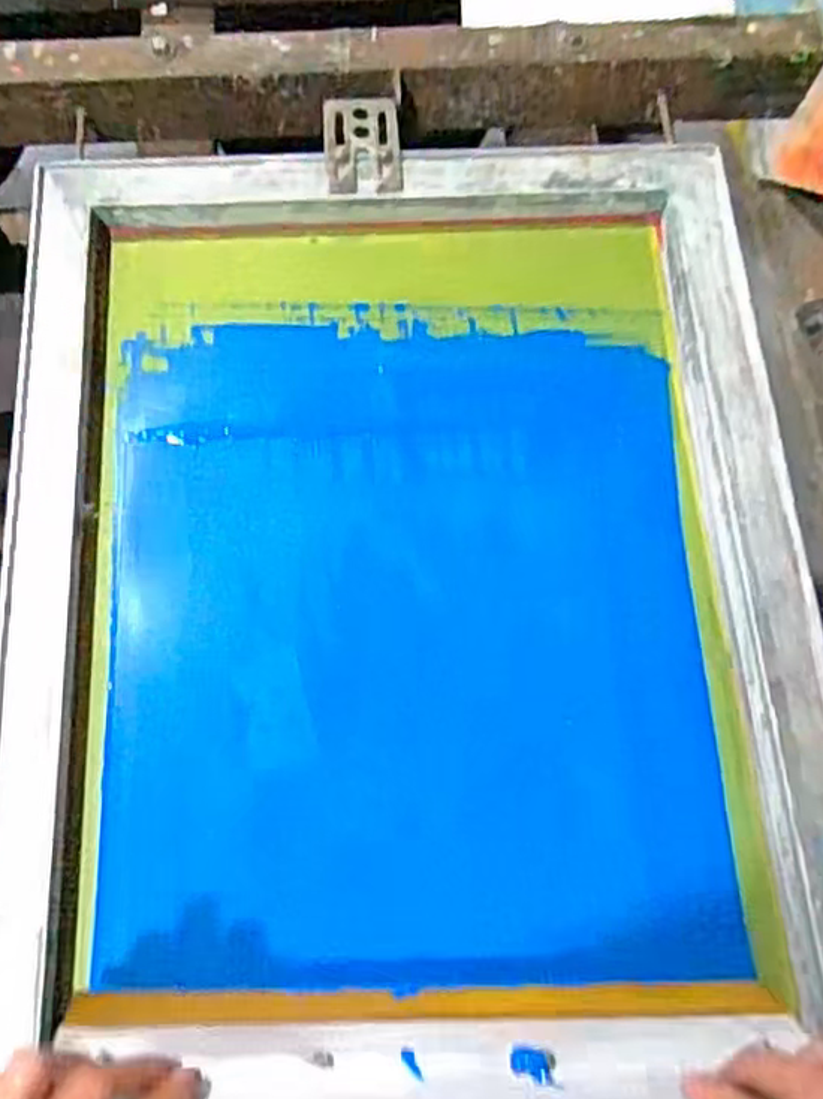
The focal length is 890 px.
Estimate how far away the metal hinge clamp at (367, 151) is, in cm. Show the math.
Edges: (354, 98), (354, 193)
Actual size: about 6.6 cm
Size in the image = 193 - 98 = 95 px
Distance from the camera = focal length * actual size / size in the image = 890 * 6.6 / 95 = 61.8 cm
